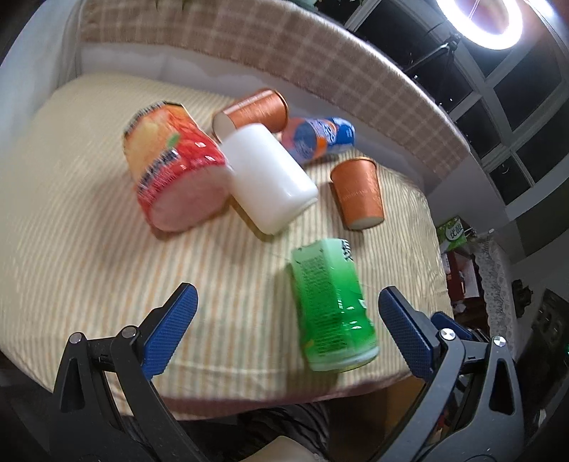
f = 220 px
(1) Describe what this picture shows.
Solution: A gripper with two dark blue-grey fingertips reaches toward several colorful cups lying on a light, wood-grained table, with a bright ring-shaped light and dark windows in the background.
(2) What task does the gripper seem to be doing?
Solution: Picking up or sorting cups
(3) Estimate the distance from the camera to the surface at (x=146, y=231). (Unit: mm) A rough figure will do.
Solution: 171
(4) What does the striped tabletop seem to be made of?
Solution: Wood or a wood-look laminate
